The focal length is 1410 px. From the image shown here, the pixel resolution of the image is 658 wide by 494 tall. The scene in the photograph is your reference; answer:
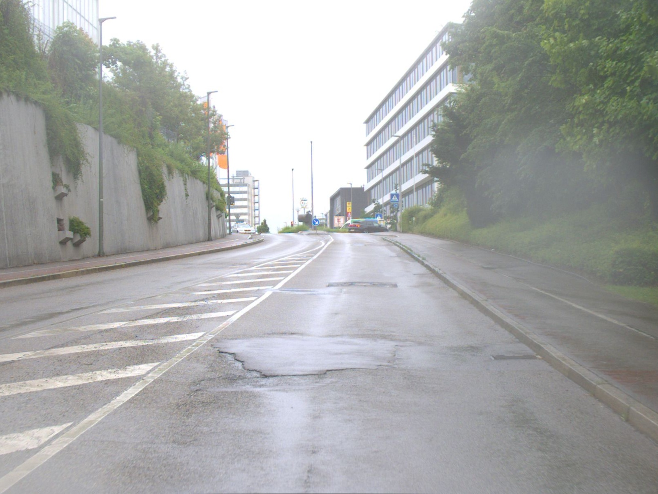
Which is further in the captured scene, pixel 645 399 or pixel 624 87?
pixel 624 87

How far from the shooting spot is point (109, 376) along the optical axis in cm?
1303

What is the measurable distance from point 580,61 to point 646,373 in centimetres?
2209

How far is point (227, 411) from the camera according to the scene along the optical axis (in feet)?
35.9

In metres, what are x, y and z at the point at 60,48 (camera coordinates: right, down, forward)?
(-9.26, -6.78, 48.46)

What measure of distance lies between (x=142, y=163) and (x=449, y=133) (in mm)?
17260

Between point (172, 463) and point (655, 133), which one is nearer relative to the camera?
point (172, 463)

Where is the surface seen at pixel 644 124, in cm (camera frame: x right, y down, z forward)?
(682, -263, 3060)

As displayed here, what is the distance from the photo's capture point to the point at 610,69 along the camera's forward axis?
106 ft

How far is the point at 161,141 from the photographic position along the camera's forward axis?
58.8 m

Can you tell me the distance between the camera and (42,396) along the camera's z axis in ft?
38.1

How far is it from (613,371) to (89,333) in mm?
7360

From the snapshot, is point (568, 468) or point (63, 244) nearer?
point (568, 468)

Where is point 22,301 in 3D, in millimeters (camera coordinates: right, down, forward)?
(-5202, 928, 23844)

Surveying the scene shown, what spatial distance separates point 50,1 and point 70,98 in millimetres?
3188

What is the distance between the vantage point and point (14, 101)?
39169 mm

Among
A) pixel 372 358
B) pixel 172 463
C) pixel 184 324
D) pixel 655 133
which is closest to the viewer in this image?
pixel 172 463

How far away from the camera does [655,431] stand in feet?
32.9

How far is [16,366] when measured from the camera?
45.6 ft

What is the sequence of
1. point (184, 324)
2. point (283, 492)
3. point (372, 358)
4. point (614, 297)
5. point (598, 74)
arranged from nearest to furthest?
point (283, 492) → point (372, 358) → point (184, 324) → point (614, 297) → point (598, 74)

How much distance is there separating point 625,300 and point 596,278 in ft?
21.6

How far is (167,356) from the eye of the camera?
14.9 metres

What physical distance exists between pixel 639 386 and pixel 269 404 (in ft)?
10.0
